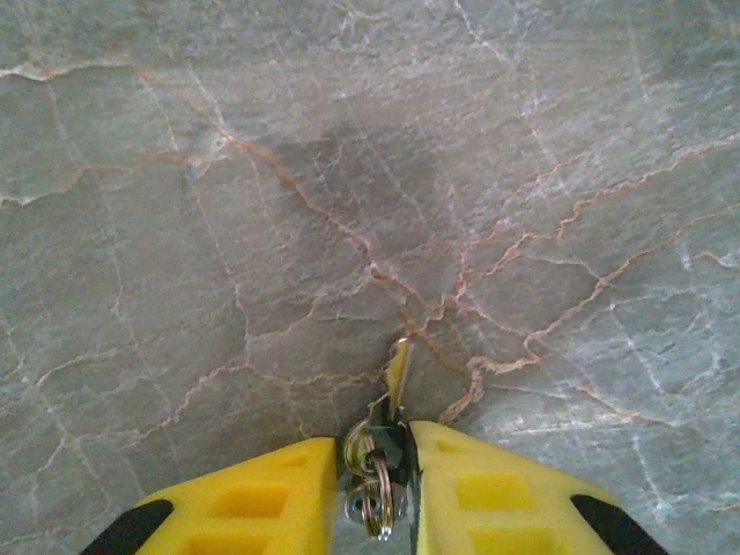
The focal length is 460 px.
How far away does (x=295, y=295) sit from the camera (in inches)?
3.46

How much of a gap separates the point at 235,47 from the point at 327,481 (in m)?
0.080

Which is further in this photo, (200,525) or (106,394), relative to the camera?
(106,394)

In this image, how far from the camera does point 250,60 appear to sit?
80 mm

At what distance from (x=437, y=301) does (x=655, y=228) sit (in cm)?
4.4

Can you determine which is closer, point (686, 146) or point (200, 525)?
point (200, 525)

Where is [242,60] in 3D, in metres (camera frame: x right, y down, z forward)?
(-0.022, -0.038, 0.080)

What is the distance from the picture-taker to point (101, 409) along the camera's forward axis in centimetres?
9.2

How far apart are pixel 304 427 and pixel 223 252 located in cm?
3.9

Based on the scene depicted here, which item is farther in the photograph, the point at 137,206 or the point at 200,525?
the point at 137,206

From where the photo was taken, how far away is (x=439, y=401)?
93 millimetres

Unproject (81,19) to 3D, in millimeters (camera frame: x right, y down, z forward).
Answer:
(-49, -45, 78)

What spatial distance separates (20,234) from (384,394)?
76mm

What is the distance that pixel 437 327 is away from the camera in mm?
90

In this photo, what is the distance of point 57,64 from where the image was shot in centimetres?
7.9

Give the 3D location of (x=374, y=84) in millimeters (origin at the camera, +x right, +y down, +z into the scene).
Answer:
(2, -35, 81)

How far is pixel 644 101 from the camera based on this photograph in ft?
0.271

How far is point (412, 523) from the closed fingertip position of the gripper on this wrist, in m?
0.018

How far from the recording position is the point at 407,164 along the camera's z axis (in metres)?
0.084

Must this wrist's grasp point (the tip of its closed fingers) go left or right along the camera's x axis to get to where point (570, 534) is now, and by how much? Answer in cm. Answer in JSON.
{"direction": "right", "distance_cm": 2.4}

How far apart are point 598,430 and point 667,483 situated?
21mm

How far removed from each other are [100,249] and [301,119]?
0.148 feet

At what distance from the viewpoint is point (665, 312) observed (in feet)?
0.297

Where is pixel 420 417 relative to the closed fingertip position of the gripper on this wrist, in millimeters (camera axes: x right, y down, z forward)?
(10, -6, 0)
